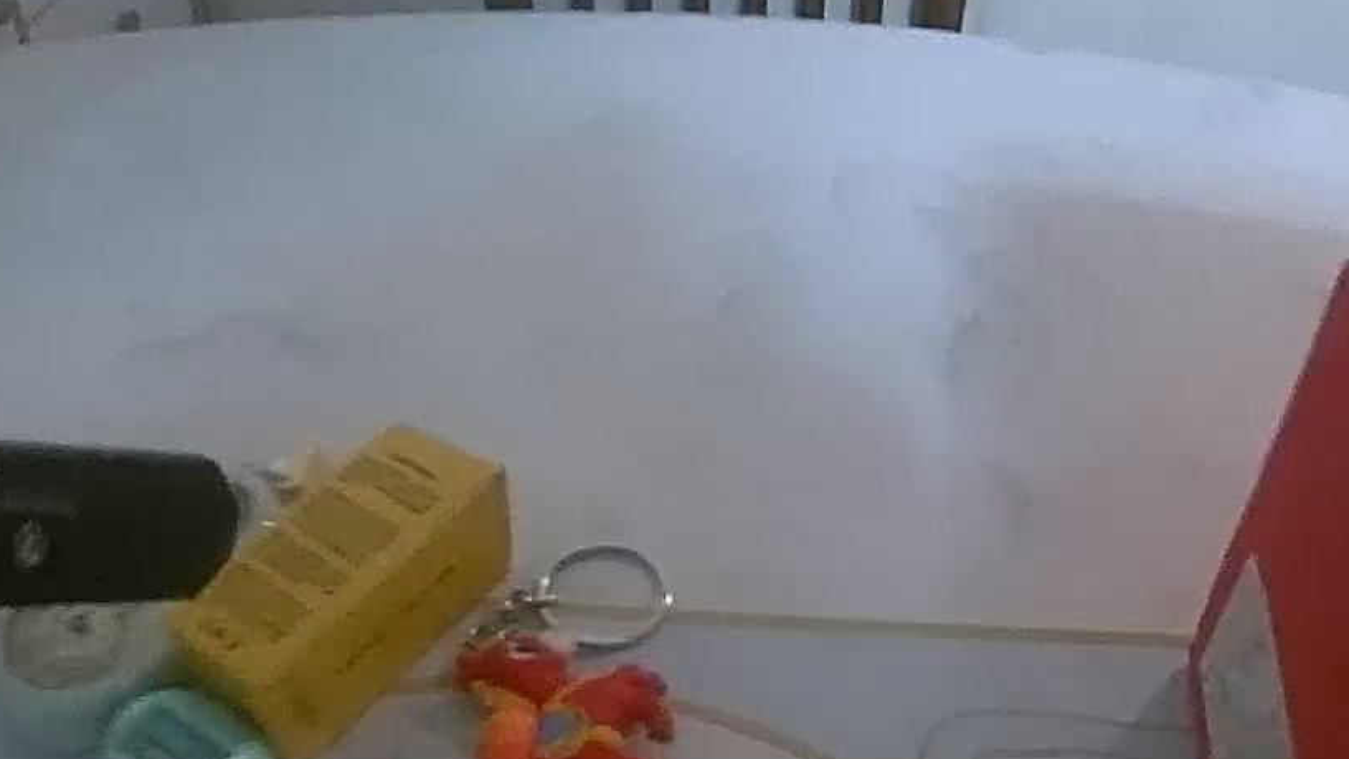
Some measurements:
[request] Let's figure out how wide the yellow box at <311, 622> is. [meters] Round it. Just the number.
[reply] 0.04
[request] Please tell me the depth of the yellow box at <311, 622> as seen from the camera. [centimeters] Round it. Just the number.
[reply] 23
